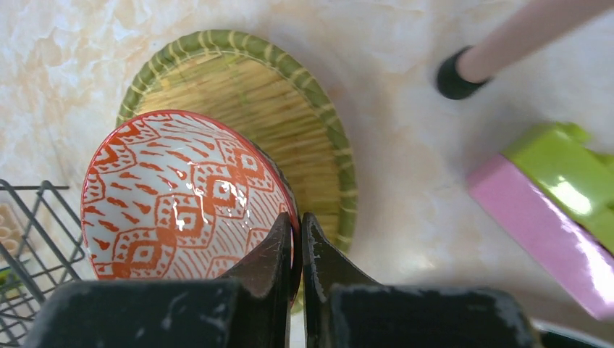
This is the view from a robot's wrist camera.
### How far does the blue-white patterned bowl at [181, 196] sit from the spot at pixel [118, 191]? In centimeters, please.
approx. 3.0 centimeters

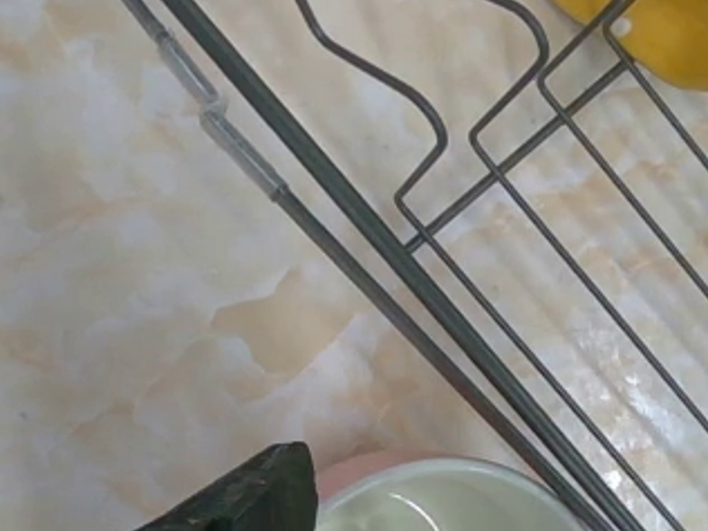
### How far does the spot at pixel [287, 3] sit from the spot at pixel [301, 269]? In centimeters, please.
approx. 8.5 centimeters

